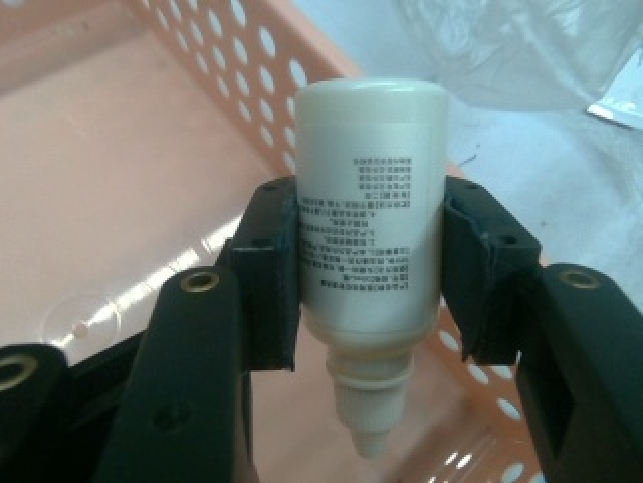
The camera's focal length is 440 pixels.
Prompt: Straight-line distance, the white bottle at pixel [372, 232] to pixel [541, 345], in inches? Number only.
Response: 1.5

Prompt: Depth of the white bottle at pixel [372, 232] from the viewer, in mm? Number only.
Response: 91

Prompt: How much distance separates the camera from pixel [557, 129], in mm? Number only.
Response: 214

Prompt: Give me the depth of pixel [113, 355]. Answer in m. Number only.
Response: 0.073

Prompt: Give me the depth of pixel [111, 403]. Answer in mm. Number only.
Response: 68

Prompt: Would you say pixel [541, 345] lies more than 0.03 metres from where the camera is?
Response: yes

